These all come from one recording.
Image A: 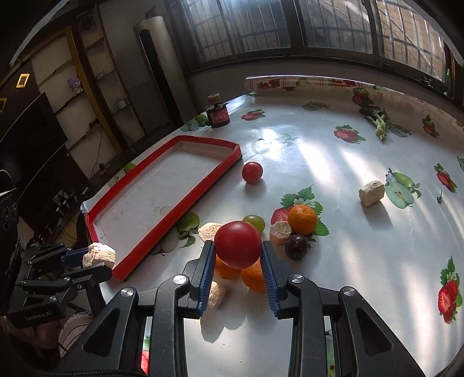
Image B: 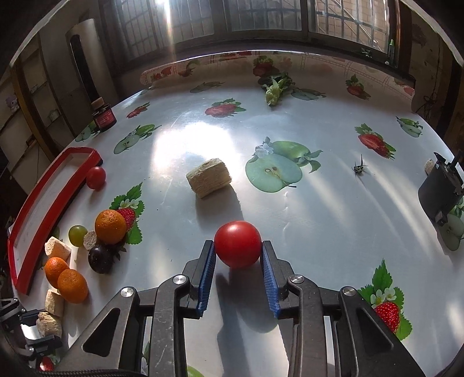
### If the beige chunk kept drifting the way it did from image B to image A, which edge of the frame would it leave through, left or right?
Right.

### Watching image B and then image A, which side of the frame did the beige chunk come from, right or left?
Left.

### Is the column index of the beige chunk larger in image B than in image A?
No.

